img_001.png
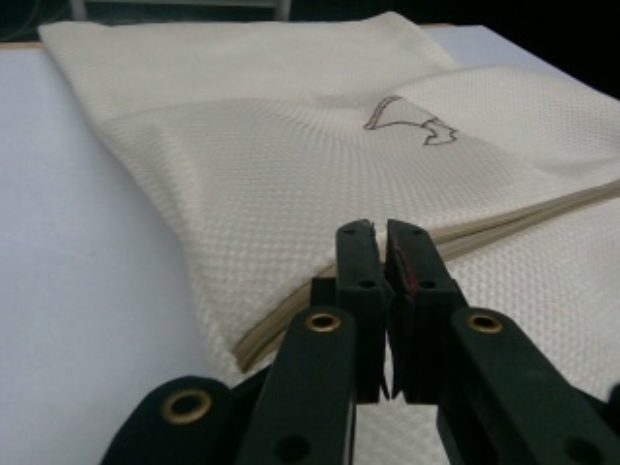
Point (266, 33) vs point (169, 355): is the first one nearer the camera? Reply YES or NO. NO
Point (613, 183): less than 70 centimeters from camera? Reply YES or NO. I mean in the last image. YES
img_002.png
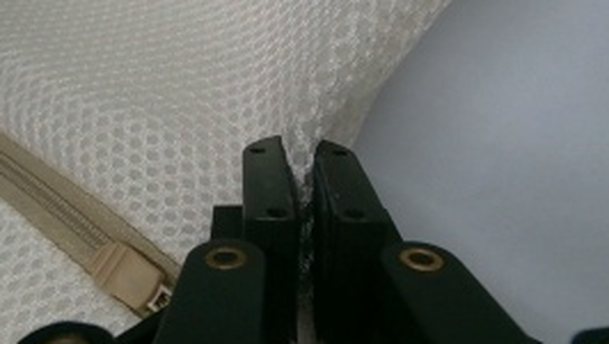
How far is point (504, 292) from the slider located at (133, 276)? 7.8 centimeters
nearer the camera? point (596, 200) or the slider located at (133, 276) The slider located at (133, 276)
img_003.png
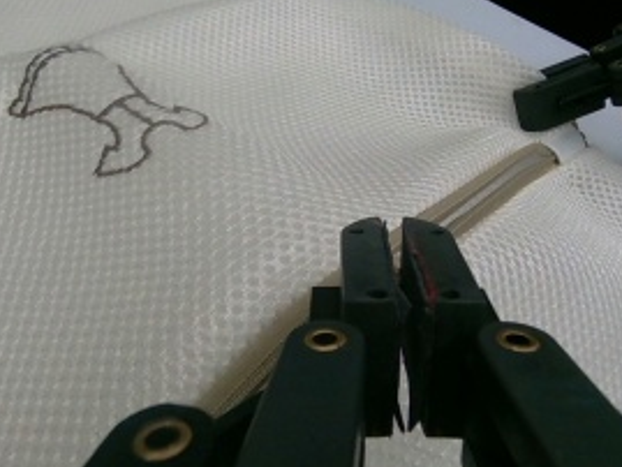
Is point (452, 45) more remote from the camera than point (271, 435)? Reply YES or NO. YES
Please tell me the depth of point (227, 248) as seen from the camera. 16.6 centimeters
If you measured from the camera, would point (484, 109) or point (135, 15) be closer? Point (484, 109)
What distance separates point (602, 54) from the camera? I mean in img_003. 23.1 centimeters
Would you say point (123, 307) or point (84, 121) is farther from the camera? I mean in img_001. Point (84, 121)
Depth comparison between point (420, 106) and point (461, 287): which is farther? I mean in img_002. Point (420, 106)
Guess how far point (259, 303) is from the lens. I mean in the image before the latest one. 6.2 centimeters
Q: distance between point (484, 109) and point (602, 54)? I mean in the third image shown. 5.9 centimeters
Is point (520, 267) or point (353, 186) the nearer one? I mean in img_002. Point (353, 186)
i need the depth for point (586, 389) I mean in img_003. 6.0 centimeters
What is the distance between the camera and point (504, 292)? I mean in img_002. 11.1 centimeters
